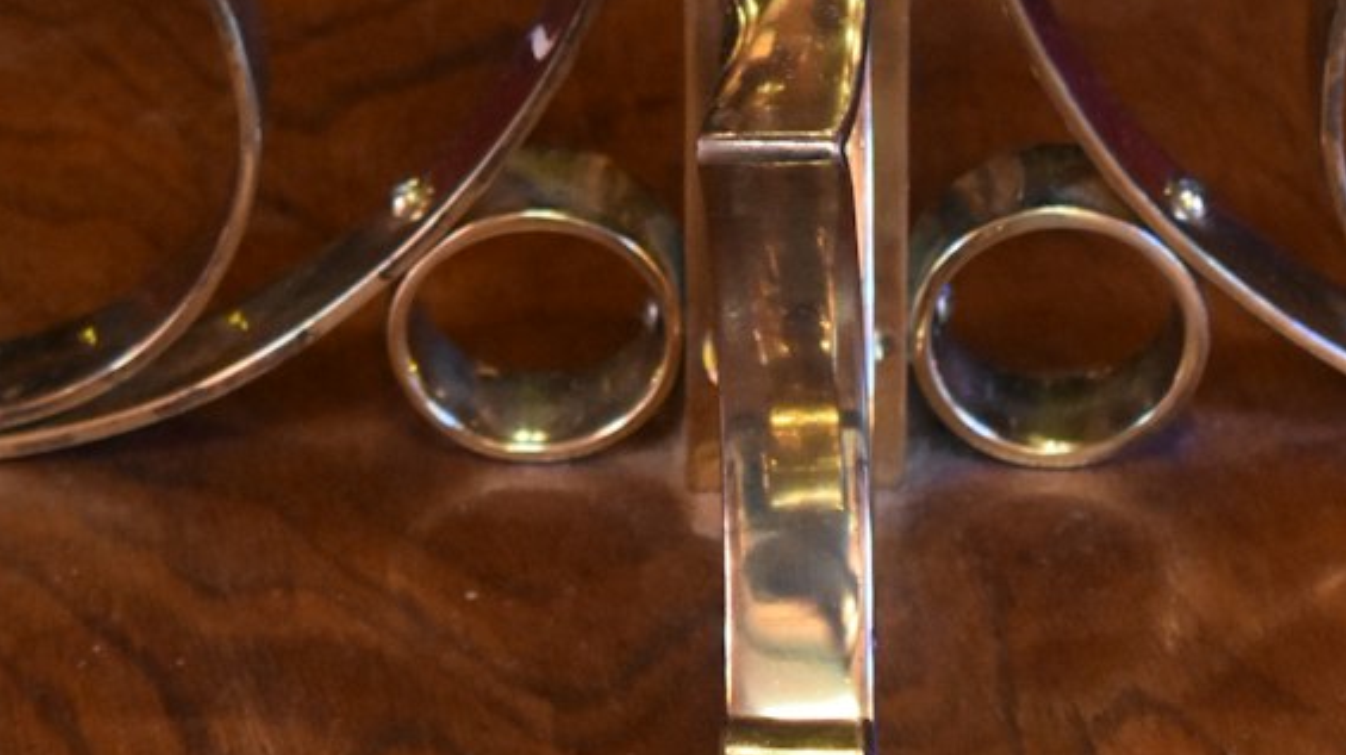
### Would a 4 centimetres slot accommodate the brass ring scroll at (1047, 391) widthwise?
no

